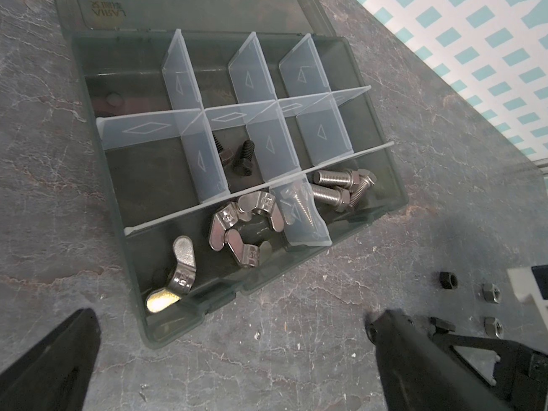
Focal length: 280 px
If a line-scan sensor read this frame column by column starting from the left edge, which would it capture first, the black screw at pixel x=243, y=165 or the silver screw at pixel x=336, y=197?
The black screw.
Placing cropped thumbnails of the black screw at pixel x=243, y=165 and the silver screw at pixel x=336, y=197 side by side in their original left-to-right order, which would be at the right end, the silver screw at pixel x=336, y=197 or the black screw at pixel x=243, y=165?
The silver screw.
